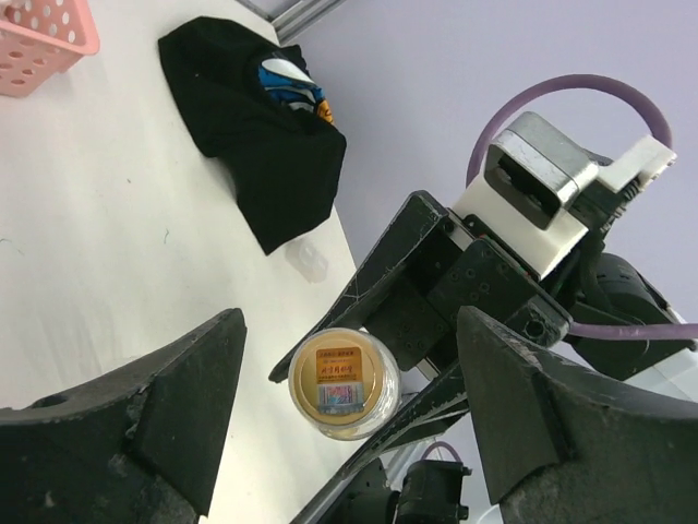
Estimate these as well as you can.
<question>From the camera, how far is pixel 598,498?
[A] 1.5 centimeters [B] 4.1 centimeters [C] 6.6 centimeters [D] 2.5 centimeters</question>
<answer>C</answer>
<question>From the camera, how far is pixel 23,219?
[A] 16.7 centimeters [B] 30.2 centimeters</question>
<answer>B</answer>
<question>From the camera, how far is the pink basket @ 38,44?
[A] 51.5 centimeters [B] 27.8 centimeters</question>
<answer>B</answer>
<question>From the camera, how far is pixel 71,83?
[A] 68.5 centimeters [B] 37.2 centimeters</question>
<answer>B</answer>
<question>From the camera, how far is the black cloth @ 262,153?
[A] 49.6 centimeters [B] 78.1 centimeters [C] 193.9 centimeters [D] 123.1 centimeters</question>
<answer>A</answer>
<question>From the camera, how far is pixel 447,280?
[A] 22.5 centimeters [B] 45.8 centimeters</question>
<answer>A</answer>
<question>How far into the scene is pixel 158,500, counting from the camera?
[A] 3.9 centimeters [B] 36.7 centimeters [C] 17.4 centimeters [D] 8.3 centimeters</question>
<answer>D</answer>
